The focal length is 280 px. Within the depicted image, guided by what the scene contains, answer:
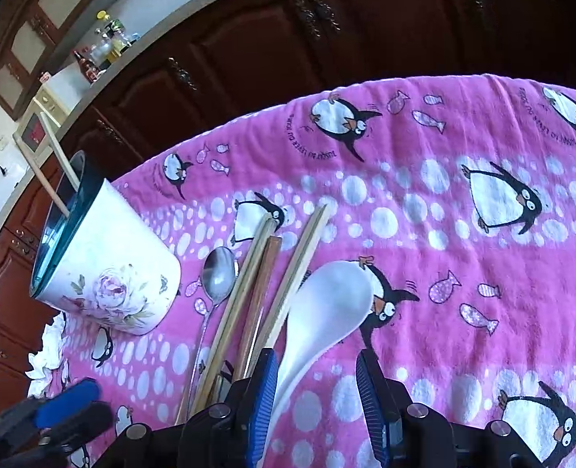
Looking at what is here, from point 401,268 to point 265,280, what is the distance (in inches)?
3.52

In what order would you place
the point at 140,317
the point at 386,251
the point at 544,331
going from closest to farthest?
the point at 544,331 < the point at 386,251 < the point at 140,317

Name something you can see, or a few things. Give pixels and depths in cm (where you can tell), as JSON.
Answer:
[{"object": "pink penguin cloth", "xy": [491, 168], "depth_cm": 15.2}, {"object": "white soup spoon", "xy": [331, 300], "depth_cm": 16.4}, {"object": "crumpled white tissue", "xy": [48, 350]}, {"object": "metal spoon", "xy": [219, 273], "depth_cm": 20.1}]

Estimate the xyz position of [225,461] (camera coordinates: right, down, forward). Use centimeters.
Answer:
(-1.9, 6.1, 5.7)

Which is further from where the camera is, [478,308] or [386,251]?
[386,251]

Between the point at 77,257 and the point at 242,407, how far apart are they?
0.157 metres

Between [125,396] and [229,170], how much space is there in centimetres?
23.2

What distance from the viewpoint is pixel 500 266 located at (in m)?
0.127

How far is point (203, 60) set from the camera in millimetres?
691

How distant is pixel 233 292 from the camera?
0.200 metres

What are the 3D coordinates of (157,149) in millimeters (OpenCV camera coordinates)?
(-499, -341, 971)

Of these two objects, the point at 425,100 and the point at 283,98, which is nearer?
the point at 425,100

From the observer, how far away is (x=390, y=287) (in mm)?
151

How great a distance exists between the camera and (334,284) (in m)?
0.169

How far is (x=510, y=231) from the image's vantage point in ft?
0.438

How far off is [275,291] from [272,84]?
0.746m

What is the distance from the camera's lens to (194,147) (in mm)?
284

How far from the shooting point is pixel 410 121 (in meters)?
0.181
